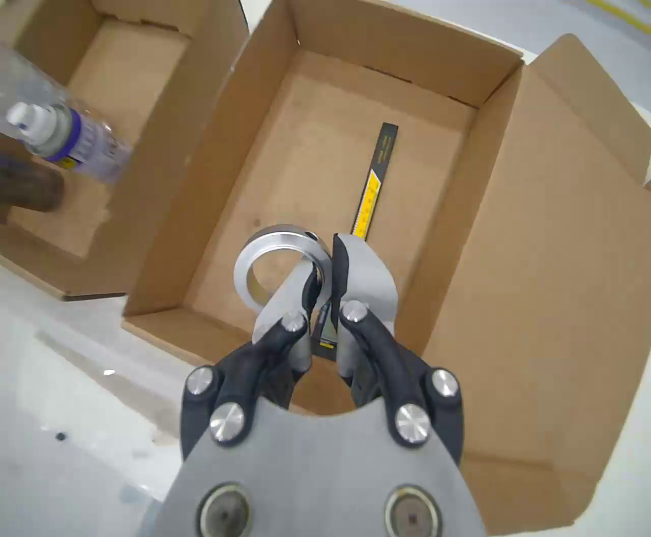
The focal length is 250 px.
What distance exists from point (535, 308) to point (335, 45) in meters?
0.302

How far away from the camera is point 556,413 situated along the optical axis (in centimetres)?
19.6

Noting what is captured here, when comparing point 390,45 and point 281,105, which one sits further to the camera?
point 281,105

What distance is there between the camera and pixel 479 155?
199 mm

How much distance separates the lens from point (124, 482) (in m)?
0.227

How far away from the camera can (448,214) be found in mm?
213

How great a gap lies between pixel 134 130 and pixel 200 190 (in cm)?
14.2

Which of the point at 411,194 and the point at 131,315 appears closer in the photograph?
the point at 131,315

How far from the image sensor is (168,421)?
0.230 meters

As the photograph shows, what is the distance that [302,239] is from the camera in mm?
125

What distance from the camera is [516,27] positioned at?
286mm

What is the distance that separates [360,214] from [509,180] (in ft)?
0.388

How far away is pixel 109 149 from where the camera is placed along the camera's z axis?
19.1cm

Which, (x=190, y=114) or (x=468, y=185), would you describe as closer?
(x=468, y=185)

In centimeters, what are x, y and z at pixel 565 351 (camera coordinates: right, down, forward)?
(20.4, 7.9, 19.5)

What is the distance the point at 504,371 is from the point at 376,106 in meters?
0.265

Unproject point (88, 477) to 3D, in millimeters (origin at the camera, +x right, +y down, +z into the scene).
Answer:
(-261, 239, 228)
